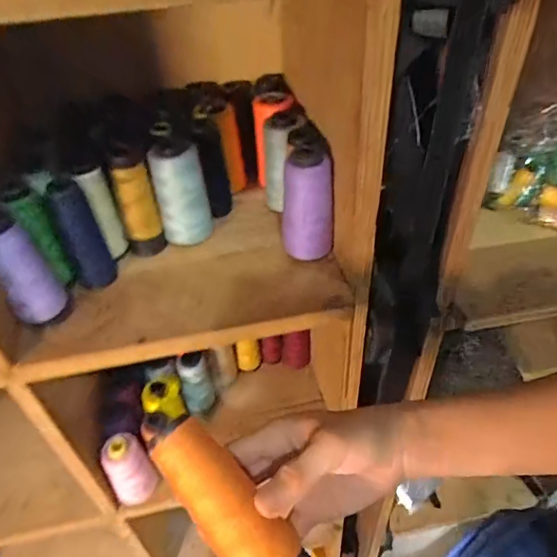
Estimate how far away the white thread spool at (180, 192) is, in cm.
49.9
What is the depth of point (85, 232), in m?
0.44
